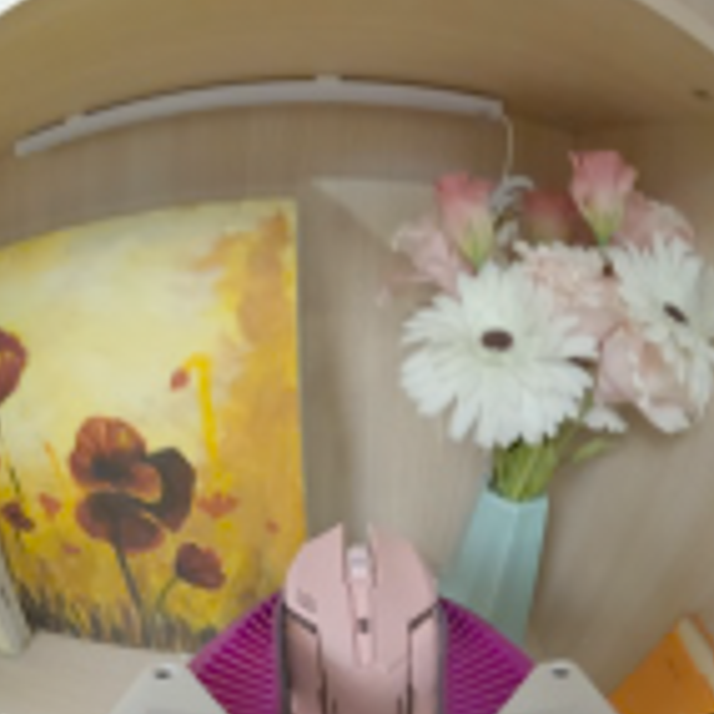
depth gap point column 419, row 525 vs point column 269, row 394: 5.2 inches
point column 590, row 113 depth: 10.5 inches
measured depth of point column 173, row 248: 11.6 inches
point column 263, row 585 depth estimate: 12.9 inches
